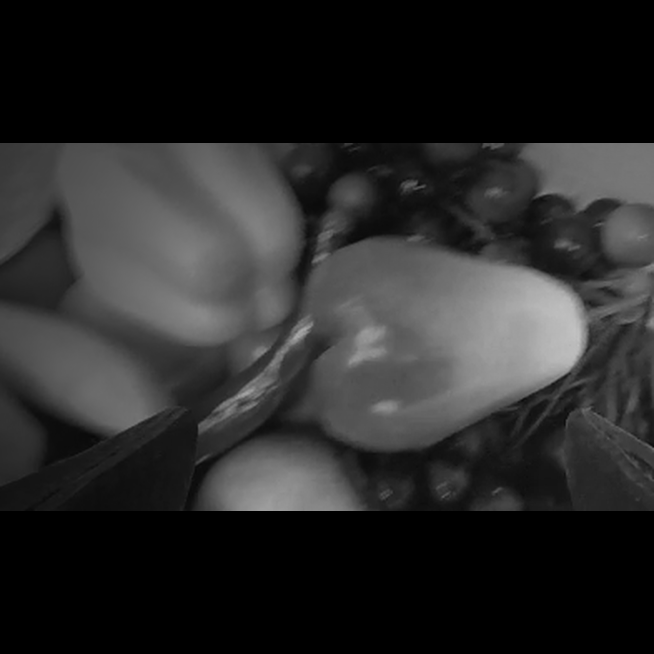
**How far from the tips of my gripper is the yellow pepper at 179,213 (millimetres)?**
96 millimeters

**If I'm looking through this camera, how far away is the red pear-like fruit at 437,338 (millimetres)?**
176 millimeters

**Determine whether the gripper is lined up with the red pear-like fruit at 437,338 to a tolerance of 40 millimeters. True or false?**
true

